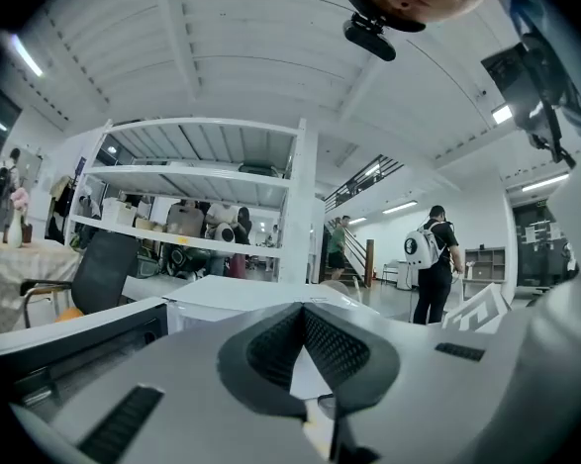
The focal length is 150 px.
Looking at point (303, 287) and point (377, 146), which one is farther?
point (377, 146)

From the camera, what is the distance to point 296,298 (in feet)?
1.126

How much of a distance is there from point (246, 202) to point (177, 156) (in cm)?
96.7

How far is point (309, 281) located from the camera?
3.208m

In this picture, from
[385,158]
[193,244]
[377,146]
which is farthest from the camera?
[385,158]

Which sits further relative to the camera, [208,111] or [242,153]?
[208,111]

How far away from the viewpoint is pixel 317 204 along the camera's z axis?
353.7 cm

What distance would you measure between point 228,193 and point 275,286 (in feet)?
3.214

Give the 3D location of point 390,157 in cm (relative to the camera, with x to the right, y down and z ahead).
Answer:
(154.2, -116.5, 189.2)

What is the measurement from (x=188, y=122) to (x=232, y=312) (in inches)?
50.01

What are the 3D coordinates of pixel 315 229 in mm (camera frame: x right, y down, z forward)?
(571, -69, 3410)

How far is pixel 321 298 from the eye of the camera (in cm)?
35.7

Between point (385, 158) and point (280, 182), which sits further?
point (385, 158)

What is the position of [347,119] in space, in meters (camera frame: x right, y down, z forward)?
(0.741, -1.505, 1.611)

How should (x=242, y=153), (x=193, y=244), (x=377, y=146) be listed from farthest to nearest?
(x=377, y=146) → (x=242, y=153) → (x=193, y=244)

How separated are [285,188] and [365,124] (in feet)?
6.048

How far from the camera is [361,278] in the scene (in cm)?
369.6

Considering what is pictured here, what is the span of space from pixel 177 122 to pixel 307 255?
1485 millimetres

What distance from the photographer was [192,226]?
1087mm

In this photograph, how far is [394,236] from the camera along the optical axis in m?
3.859

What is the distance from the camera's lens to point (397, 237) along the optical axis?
374.6 centimetres

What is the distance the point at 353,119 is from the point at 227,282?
234.5 centimetres

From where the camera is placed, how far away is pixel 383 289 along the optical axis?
320.4 cm
